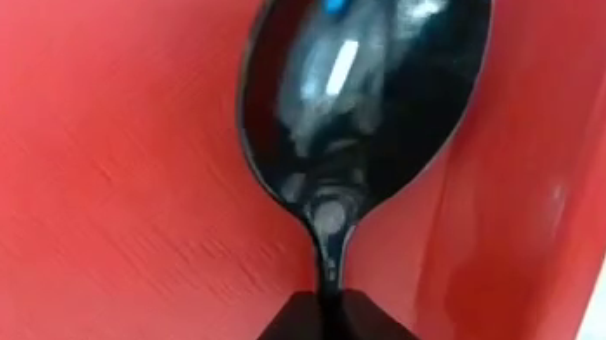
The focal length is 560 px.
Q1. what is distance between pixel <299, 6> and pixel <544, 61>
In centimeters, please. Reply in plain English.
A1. roughly 4.2cm

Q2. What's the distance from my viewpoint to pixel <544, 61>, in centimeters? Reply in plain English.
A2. That's 9.7cm.

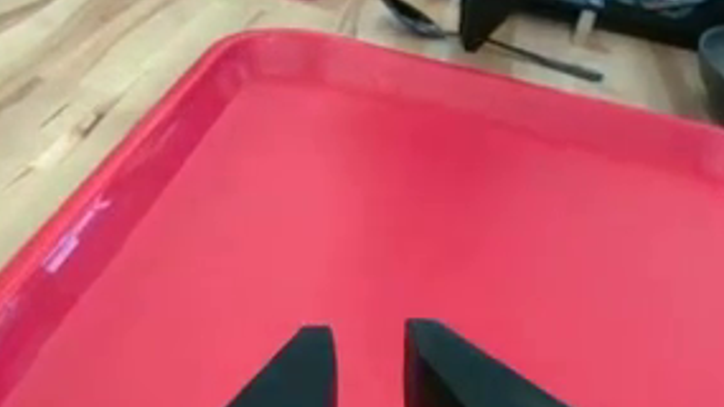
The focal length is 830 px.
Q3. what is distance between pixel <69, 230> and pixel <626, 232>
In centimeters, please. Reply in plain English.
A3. roughly 28.5cm

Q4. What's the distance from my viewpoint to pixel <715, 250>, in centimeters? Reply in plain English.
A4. That's 45.0cm.

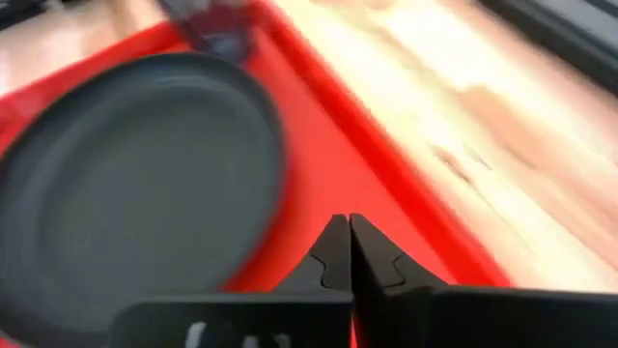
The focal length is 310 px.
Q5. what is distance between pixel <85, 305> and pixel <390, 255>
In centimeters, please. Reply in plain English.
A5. roughly 23.1cm

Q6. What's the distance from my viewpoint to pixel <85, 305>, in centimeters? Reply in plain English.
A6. That's 21.2cm.

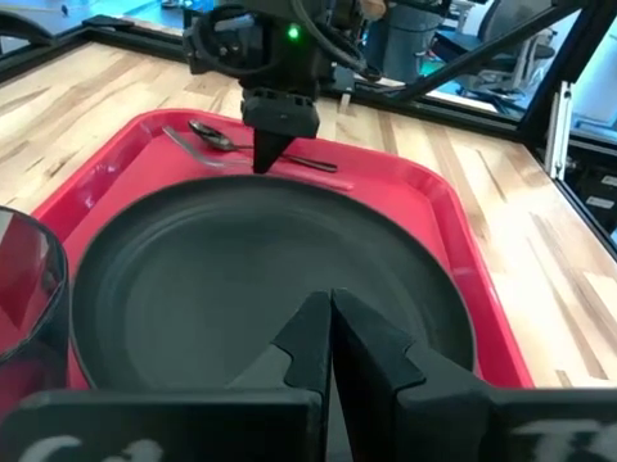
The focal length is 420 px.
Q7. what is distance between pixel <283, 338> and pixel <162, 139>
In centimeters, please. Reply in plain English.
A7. roughly 44.0cm

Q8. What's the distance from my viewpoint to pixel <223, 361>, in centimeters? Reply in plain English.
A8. That's 25.6cm.

